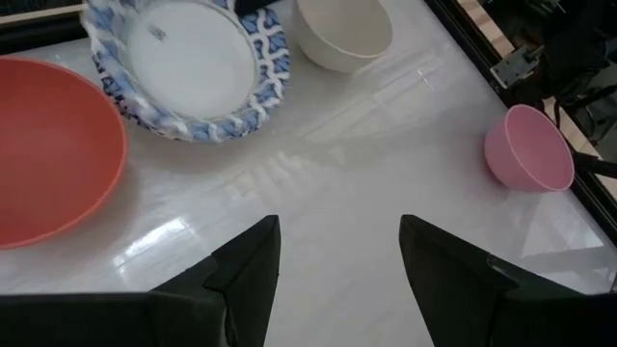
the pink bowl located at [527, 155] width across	13.9 centimetres
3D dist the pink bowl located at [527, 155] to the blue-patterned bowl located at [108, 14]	64.4 centimetres
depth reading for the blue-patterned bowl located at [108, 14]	28.3 centimetres
